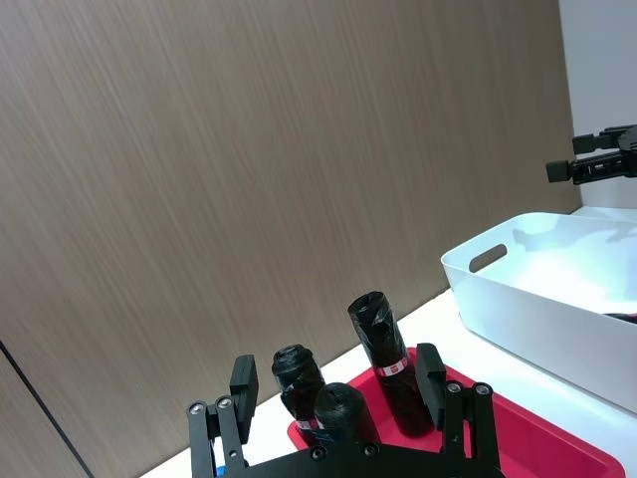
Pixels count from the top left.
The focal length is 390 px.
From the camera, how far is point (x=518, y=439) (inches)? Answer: 13.9 inches
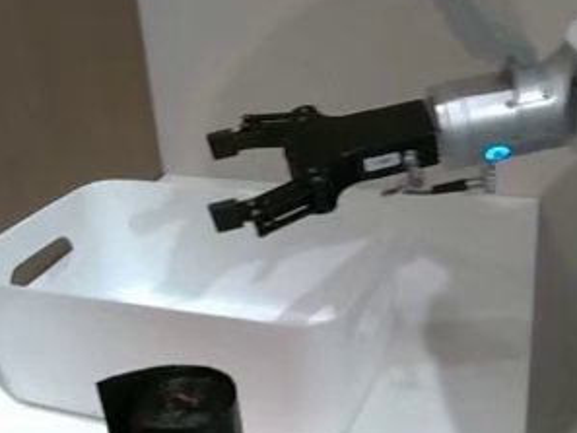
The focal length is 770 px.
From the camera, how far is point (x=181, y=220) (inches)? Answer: 28.2 inches
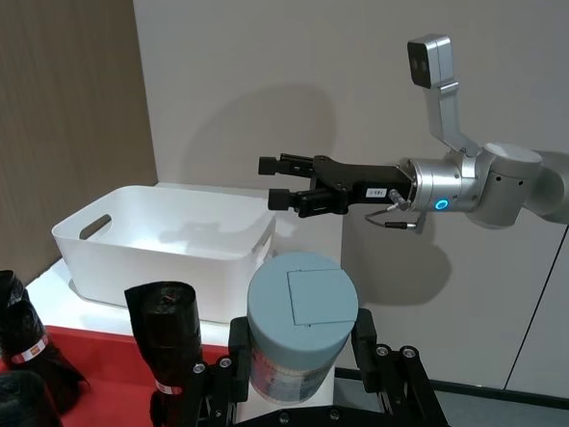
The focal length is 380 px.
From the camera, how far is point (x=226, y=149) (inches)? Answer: 37.7 inches
